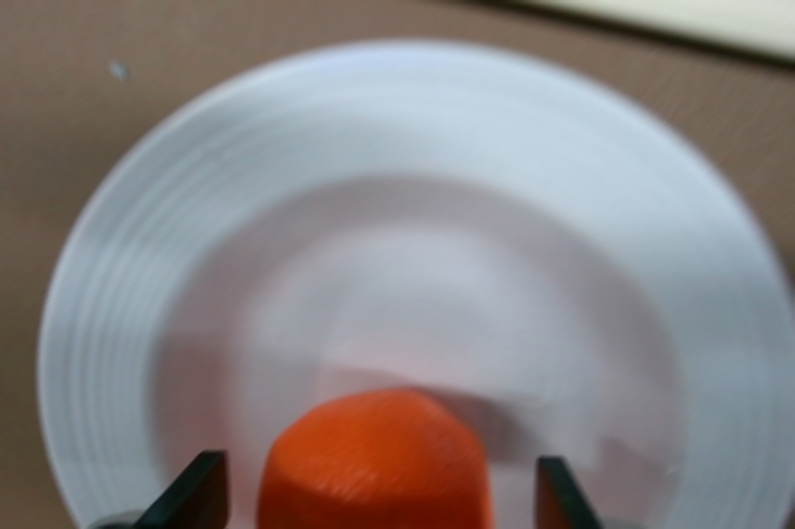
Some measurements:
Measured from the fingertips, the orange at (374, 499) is 3 cm away.
